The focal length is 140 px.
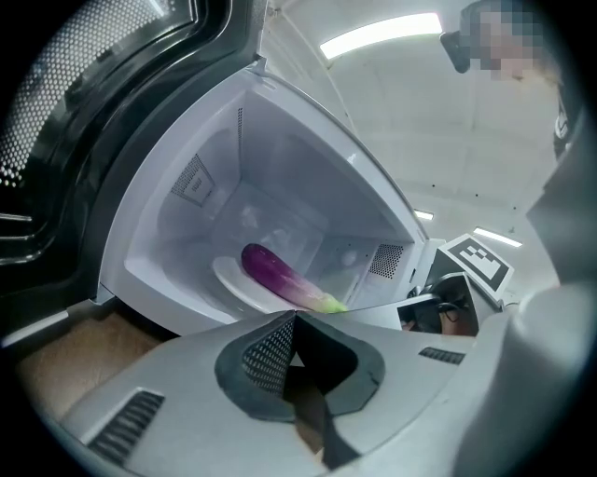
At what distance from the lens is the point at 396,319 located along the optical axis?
0.073 metres

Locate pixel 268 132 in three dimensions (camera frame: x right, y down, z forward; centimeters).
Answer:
(-3.3, -11.4, 12.8)

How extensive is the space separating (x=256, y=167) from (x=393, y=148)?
135.26 inches

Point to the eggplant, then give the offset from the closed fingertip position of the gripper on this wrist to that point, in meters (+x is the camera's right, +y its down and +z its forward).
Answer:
(279,277), offset (-0.033, -0.004, 0.064)

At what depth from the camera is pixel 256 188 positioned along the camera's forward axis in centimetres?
32.5

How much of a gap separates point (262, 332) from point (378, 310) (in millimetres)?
77

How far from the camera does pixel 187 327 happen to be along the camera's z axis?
0.262ft

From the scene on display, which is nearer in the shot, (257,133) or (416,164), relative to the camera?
(257,133)

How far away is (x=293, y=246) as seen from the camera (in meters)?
0.386

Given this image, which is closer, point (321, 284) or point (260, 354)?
point (260, 354)

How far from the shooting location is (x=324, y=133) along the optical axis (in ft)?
0.360

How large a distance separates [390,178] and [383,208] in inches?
1.44

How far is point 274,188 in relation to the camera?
11.99 inches

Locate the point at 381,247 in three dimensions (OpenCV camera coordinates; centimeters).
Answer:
(14.4, 1.6, 22.6)

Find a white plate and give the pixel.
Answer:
(233, 279)

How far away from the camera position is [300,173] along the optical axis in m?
0.192

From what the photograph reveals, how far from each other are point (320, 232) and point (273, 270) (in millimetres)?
239

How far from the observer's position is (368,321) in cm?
8.2

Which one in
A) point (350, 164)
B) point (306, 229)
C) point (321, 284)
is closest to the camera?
point (350, 164)
